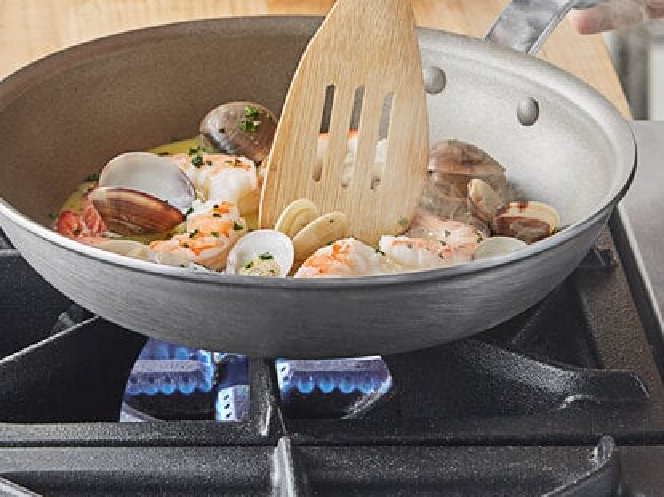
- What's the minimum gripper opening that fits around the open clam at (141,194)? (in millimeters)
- 41 mm
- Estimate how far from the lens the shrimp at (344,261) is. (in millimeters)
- 931 mm
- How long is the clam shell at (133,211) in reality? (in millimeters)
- 37 mm
